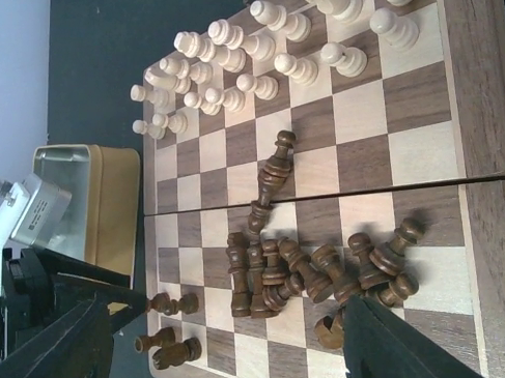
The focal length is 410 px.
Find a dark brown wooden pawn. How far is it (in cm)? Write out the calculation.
Pixel: (317, 284)
Edge pixels: (284, 238), (327, 298)
Size in pixels = sqrt((327 - 284)^2 + (298 - 238)^2) = 74 px
Real size: about 4.1 cm
Distance from the camera = focal length * real size / size in pixels = 410 * 4.1 / 74 = 22.7 cm
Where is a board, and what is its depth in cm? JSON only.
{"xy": [430, 113], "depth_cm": 19.3}
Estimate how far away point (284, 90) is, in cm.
26.3
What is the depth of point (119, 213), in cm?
42.2
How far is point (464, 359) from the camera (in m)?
0.177
